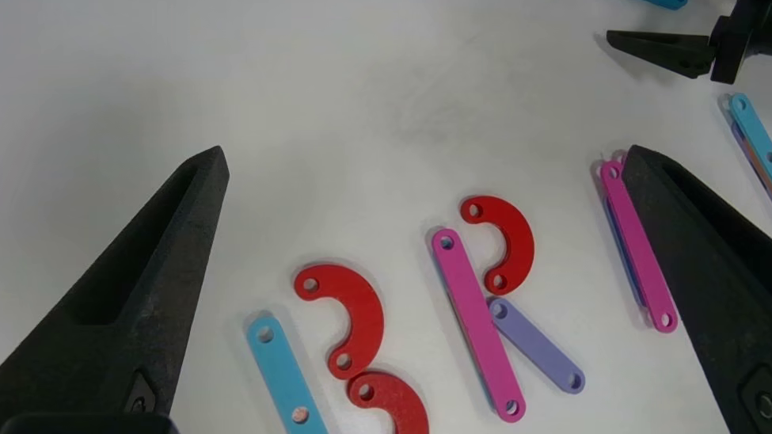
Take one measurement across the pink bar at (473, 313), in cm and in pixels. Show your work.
True size ≈ 13.0 cm
Edge pixels: (441, 229), (515, 422)
Size in pixels = √((515 - 441)² + (422 - 229)²) = 207 px
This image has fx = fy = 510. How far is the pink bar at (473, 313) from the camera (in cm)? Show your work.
Depth = focal length · true size / size in pixels = 510 · 13.0 / 207 = 32.0 cm
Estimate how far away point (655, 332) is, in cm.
37.4
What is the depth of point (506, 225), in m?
0.35
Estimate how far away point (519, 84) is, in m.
0.39
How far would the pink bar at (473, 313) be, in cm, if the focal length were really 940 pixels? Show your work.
Depth = focal length · true size / size in pixels = 940 · 13.0 / 207 = 59.0 cm
